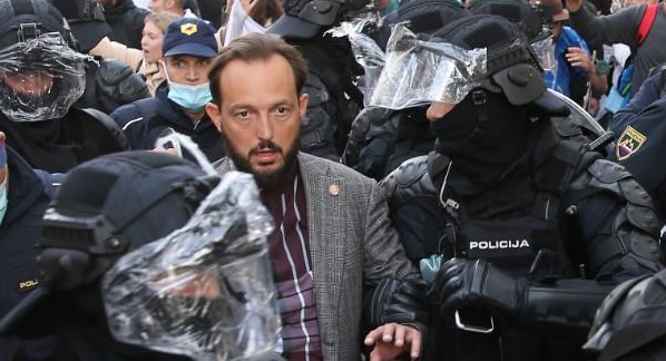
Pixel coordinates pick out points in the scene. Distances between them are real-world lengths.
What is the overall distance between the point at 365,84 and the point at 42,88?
5.32 ft

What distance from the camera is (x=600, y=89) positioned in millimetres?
7713

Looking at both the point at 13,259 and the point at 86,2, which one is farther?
the point at 86,2

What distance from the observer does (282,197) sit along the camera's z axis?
148 inches

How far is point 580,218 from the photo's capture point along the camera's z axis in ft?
12.2

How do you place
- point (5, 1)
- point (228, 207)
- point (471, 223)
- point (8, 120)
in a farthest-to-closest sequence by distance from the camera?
point (5, 1)
point (8, 120)
point (471, 223)
point (228, 207)

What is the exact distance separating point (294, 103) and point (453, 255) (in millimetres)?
719

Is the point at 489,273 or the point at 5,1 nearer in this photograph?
the point at 489,273

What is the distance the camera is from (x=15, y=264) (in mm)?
3637

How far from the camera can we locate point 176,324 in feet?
7.39

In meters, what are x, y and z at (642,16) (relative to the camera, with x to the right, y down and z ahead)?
(2.05, -1.10, 7.67)

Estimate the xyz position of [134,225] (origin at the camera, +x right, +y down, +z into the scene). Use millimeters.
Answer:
(-371, 87, 2279)

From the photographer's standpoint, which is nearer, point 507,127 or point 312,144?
point 507,127

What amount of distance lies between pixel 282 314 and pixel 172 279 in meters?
1.39

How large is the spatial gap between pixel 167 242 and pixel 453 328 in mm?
1428

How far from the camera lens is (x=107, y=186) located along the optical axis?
235 cm

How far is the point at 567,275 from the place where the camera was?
12.3 feet

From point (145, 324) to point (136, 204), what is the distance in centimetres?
23

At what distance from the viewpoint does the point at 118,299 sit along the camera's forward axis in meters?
2.24

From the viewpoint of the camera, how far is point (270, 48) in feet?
13.0

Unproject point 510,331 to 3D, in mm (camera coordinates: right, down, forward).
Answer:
(522, 444, 3407)

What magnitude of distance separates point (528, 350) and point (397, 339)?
40cm

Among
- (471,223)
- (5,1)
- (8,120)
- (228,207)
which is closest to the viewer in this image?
(228,207)
